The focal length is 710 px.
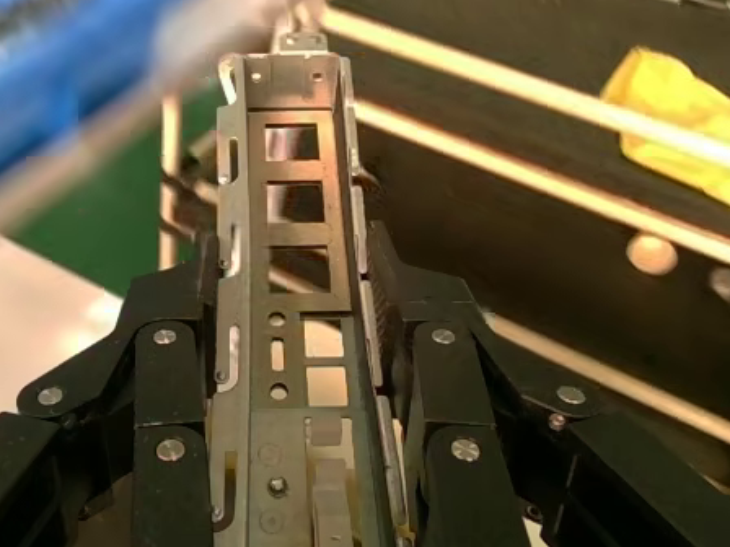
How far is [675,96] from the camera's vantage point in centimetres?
100.5

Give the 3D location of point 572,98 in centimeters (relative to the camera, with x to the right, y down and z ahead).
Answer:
(24.4, -21.1, 89.1)

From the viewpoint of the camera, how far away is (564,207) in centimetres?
148.4

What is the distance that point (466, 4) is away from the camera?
4.045 feet

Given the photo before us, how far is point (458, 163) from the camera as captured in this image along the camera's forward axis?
1.503 meters

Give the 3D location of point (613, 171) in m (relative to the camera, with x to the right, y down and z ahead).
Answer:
(0.298, -0.126, 0.920)

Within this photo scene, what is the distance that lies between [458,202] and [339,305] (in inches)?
50.50

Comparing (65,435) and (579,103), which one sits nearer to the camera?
(65,435)

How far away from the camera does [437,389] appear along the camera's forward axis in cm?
10.9

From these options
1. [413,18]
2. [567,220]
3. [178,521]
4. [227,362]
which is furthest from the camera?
[567,220]

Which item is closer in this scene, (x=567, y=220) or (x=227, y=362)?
(x=227, y=362)

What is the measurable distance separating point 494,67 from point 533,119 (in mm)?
95

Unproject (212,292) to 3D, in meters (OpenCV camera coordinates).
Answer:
(-0.031, 0.004, 0.139)

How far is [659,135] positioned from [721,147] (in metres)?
0.063

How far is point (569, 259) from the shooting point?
1.365 metres

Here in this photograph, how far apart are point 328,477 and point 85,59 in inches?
7.19

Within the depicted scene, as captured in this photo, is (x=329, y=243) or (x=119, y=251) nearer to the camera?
(x=329, y=243)

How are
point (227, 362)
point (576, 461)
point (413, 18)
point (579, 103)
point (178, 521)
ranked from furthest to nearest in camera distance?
point (413, 18) → point (579, 103) → point (227, 362) → point (576, 461) → point (178, 521)

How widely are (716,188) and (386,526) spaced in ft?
2.917

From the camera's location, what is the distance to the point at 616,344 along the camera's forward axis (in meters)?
1.233

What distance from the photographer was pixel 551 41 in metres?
1.164

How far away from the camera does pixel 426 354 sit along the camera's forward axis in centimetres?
11.8

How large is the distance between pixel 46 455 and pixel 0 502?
11 mm
